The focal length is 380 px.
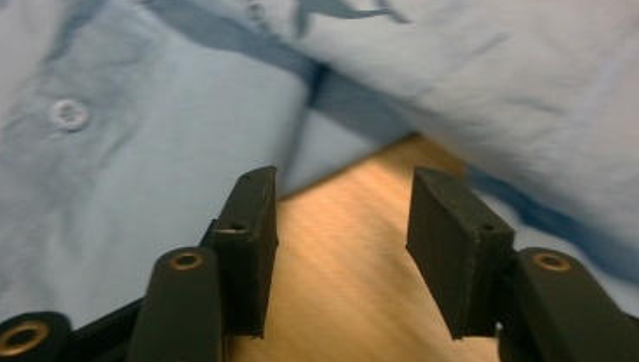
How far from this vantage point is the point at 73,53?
6.32 inches

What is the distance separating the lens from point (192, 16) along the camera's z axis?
0.17m

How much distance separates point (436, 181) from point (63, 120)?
0.472 ft

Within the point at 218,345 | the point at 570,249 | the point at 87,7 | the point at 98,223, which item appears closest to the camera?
the point at 218,345

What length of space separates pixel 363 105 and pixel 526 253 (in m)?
0.10

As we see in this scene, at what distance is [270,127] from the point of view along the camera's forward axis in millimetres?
139

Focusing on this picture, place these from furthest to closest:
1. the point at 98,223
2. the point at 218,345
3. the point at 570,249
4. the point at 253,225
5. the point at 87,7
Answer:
the point at 87,7 > the point at 98,223 > the point at 570,249 > the point at 253,225 > the point at 218,345

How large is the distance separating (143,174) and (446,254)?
0.10 metres

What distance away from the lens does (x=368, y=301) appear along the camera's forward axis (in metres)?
0.12

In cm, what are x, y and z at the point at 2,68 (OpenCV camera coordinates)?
(-13.9, -4.9, 16.0)

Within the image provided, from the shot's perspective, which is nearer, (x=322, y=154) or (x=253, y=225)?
(x=253, y=225)

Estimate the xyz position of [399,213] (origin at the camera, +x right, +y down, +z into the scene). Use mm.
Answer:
(28, 11, 135)

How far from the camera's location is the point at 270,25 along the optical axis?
0.15 meters

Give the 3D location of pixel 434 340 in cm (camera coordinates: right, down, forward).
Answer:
(3.6, 5.0, 12.0)

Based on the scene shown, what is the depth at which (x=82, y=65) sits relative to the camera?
15.8 cm

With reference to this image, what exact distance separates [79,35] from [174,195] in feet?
0.32

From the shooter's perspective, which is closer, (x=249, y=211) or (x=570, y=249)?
(x=249, y=211)

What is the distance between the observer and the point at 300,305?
4.93 inches

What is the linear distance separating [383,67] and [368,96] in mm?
18

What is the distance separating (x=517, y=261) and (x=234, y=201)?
0.187 ft

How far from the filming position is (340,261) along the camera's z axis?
0.13 m

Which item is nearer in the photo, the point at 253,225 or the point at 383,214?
the point at 253,225

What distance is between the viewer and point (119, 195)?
12.9cm
